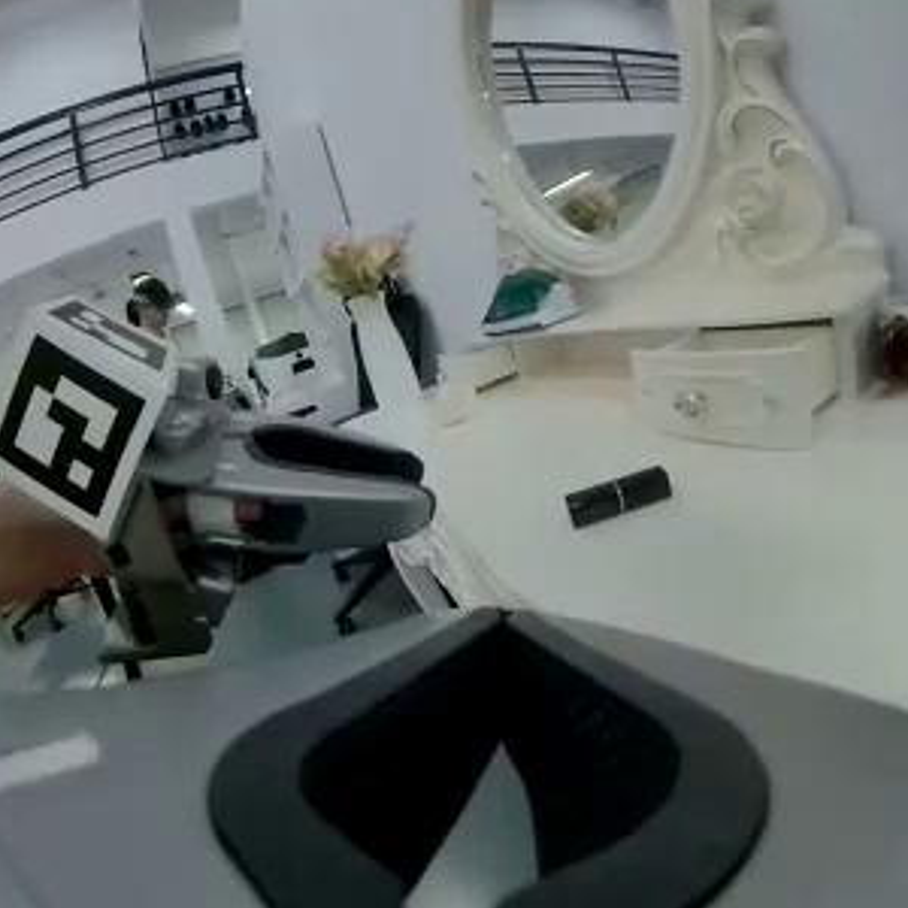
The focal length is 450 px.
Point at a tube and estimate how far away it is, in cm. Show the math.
Pixel: (615, 500)
Edge pixels: (567, 514), (668, 480)
Size in pixels = sqrt((668 - 567)^2 + (514 - 480)^2) = 107 px
Actual size ≈ 7.4 cm
Distance from the camera = focal length * actual size / size in pixels = 450 * 7.4 / 107 = 31.1 cm
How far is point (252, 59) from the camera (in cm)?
279.0
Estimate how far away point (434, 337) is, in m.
1.515
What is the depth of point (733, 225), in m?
0.468
